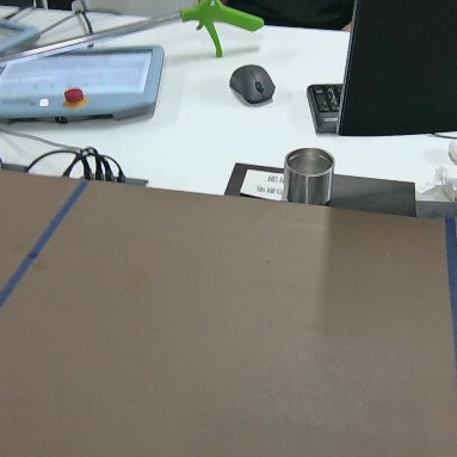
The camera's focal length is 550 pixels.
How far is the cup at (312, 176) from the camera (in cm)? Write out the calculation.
Actual span ≈ 5.4 cm
Endpoints: (284, 175), (332, 177)
Apparent span = √((332 - 284)² + (177 - 175)²) = 48 px
Depth = focal length · actual span / apparent span = 550 · 5.4 / 48 = 61.9 cm
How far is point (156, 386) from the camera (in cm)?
42.3
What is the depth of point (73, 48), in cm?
102.9
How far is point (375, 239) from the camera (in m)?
0.550
